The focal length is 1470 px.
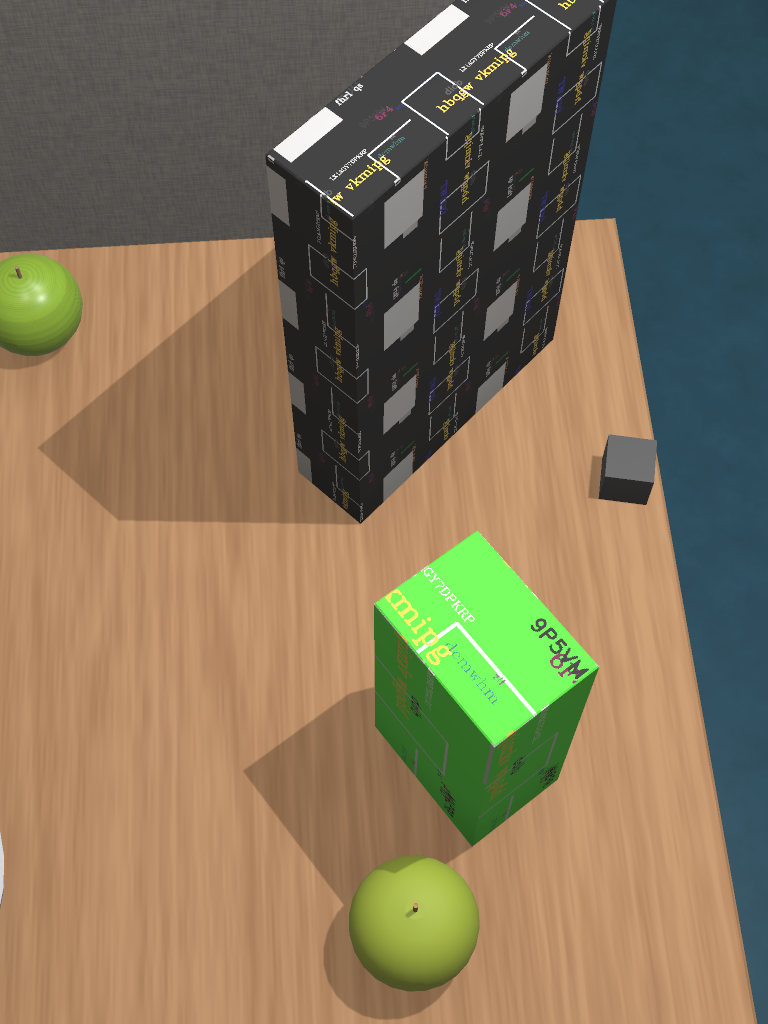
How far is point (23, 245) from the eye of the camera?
61.76 inches

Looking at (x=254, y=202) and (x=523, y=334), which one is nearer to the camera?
(x=523, y=334)

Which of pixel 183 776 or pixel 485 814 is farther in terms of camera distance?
pixel 183 776

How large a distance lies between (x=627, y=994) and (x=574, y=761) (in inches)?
5.11

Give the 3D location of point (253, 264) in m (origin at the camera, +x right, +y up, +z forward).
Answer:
(-0.089, 0.168, 1.001)

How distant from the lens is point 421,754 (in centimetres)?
79.3

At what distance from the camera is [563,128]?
2.494 ft

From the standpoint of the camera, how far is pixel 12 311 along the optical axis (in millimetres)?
918

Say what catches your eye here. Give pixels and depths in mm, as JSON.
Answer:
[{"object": "box", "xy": [477, 685], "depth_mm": 673}]

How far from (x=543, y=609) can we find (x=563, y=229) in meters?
0.268

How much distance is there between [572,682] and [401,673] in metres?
0.093

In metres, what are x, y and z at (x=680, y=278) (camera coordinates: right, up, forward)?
(0.433, 0.341, 2.152)

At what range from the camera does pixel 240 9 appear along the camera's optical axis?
1296mm

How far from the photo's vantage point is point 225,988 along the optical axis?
78.7cm

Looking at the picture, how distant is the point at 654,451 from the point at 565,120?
0.757 feet

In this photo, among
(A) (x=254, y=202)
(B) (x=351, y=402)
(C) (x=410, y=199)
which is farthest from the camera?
(A) (x=254, y=202)

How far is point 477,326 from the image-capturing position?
0.848m

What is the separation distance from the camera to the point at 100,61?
1340 millimetres
